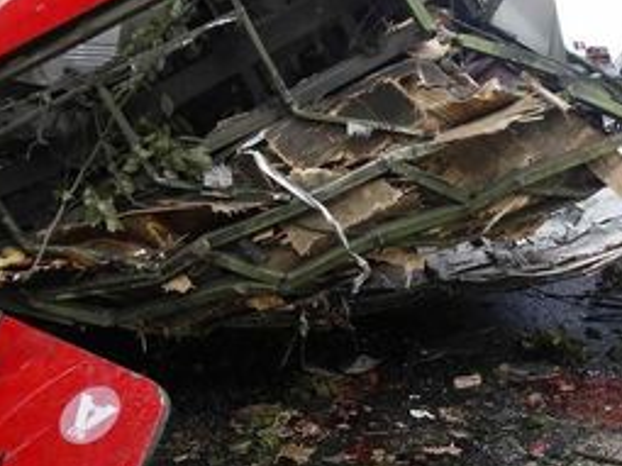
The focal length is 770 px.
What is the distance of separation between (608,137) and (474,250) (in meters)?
1.15

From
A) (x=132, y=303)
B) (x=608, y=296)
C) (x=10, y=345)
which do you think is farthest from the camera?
(x=608, y=296)

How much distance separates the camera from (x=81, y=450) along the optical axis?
2.12 m

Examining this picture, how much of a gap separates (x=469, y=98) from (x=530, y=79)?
0.42 m

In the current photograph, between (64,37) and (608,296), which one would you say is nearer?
(64,37)

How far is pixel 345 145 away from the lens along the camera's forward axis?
9.26ft

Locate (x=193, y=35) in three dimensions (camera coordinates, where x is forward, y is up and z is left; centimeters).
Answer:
(276, 67, 38)

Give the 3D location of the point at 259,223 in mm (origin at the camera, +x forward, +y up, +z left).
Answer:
(2704, 31, 159)

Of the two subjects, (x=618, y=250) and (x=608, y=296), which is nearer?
(x=618, y=250)

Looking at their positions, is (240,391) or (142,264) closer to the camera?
(142,264)

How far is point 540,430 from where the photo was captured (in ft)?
9.84

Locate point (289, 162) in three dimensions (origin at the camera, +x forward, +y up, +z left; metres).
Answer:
(2.80, 0.25, 0.06)

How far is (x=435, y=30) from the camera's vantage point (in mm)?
2845

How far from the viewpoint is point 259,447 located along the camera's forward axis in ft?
9.85

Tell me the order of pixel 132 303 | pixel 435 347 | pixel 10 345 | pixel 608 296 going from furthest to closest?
pixel 608 296 > pixel 435 347 > pixel 132 303 > pixel 10 345

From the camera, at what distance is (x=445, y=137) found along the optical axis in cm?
270

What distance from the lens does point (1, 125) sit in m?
2.97

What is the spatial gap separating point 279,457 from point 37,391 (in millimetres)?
970

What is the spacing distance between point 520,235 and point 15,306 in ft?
6.41

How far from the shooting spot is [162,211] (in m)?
2.84

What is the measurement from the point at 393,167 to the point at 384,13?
101 cm

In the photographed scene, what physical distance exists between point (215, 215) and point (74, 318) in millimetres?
680

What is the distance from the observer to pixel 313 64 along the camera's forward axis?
3694 millimetres
